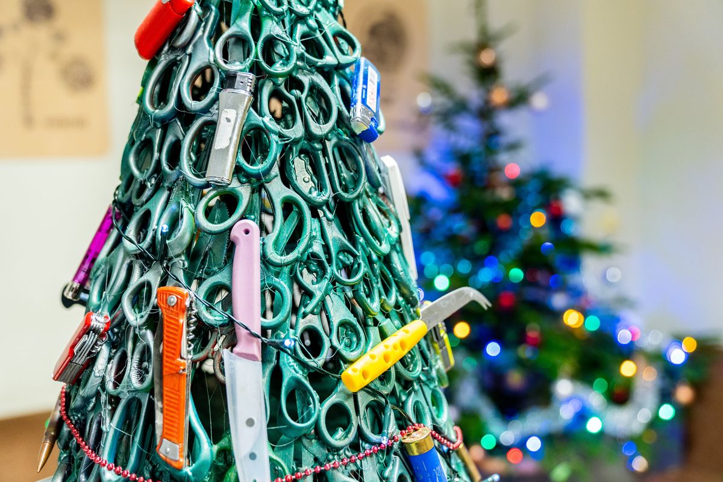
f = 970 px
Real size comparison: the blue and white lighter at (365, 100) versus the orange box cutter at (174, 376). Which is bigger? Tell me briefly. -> bigger is the orange box cutter
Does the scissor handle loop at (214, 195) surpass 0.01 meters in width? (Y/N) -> Y
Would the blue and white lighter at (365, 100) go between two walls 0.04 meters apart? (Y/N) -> Y
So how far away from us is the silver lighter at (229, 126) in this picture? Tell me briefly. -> About 0.698 meters.
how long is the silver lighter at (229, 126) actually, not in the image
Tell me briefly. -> Around 0.083 meters, longest side.
